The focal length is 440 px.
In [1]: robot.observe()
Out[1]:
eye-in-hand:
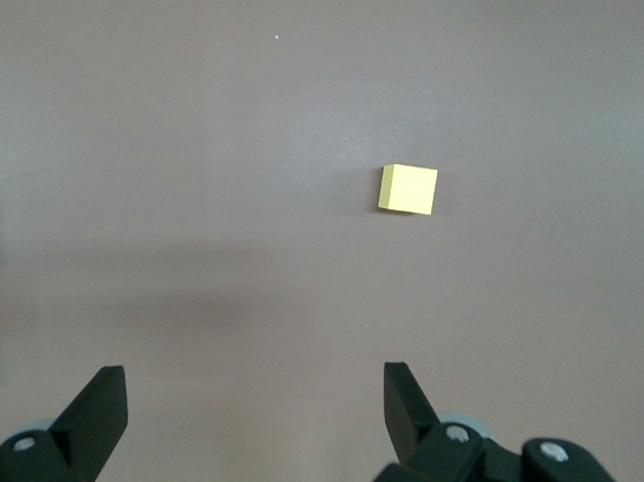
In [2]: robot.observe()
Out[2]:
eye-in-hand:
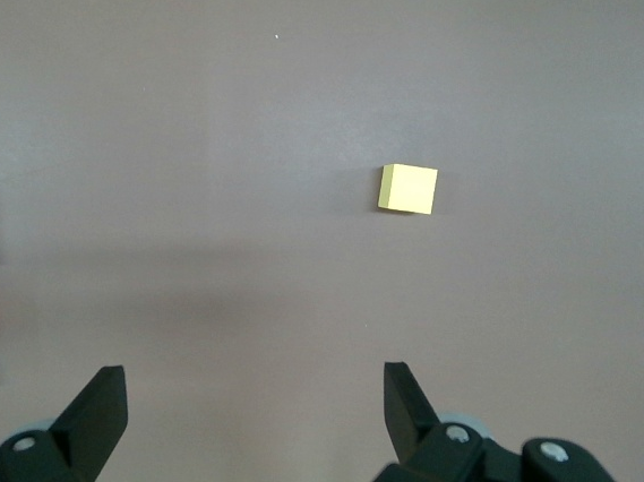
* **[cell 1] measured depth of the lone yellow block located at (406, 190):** 592 millimeters
